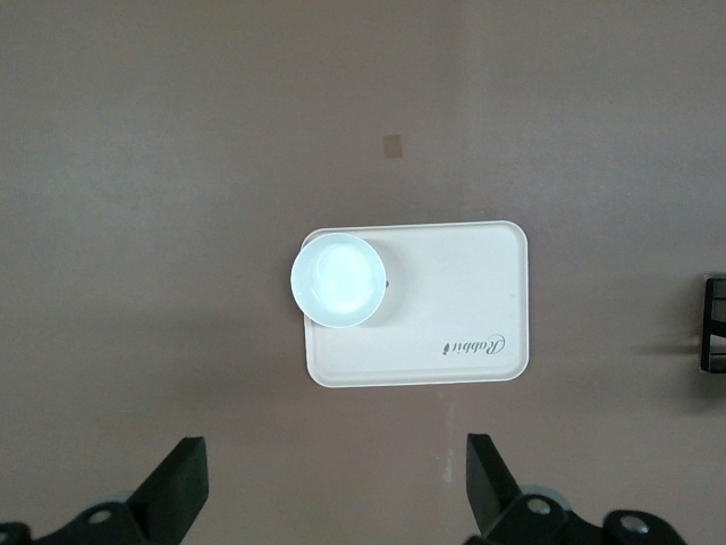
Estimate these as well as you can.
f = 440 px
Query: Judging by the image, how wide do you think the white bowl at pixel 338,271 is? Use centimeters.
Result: 11.9 centimeters
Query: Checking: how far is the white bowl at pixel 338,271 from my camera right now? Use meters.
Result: 0.583 meters
